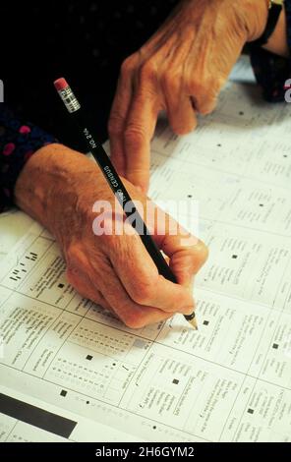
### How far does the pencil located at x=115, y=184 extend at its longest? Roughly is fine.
My estimate is 17 centimetres.

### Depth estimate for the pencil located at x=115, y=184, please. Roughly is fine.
About 47 centimetres.

